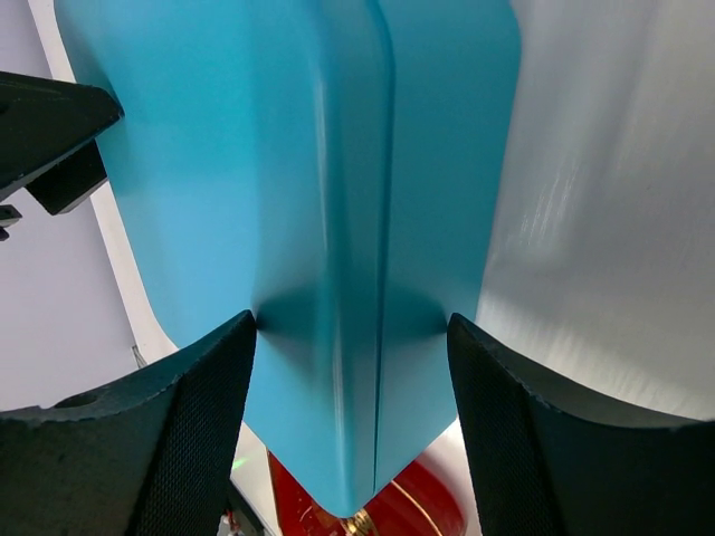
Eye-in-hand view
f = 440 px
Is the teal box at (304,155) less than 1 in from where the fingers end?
no
